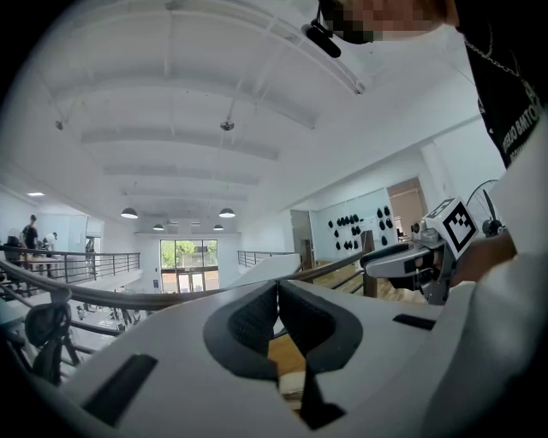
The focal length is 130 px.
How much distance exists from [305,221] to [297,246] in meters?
0.939

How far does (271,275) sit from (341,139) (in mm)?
2692

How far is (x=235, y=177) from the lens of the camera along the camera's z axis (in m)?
4.228

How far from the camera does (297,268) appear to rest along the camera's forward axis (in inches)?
103.29

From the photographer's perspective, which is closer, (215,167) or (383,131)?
(383,131)

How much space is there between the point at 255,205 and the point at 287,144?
98.25 inches

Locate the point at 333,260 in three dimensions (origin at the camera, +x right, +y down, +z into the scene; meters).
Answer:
(1.943, 1.417, 4.038)

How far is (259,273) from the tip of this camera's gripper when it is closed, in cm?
225.6

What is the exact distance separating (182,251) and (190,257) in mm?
493

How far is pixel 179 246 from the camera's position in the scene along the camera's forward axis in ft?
18.130

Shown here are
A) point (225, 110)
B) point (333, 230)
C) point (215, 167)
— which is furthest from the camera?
point (333, 230)

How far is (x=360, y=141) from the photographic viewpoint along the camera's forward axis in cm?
158.5

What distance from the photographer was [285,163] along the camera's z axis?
10.600 ft

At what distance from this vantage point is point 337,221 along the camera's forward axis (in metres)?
3.970

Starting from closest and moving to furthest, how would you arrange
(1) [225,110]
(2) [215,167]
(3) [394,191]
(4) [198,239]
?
1. (1) [225,110]
2. (3) [394,191]
3. (2) [215,167]
4. (4) [198,239]

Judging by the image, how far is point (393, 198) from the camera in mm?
2829

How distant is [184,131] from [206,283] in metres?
6.601

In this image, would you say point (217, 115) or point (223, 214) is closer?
point (217, 115)

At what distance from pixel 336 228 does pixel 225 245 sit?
5.184 meters

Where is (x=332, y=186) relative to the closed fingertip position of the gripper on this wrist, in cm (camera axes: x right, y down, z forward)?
(103.8, -63.7, 212.5)

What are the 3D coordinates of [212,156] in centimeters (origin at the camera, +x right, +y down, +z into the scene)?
(-172.6, -169.5, 315.6)

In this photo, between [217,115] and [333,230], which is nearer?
[217,115]

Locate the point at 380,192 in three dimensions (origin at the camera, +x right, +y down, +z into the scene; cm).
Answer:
(274.8, -69.7, 282.1)

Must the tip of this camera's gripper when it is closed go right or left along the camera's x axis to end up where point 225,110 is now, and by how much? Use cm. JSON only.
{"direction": "left", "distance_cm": 94.8}

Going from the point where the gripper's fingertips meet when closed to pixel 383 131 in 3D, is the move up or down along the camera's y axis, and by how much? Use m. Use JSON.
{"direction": "up", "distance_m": 1.242}

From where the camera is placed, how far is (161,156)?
2627 millimetres

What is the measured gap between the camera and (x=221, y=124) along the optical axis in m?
1.495
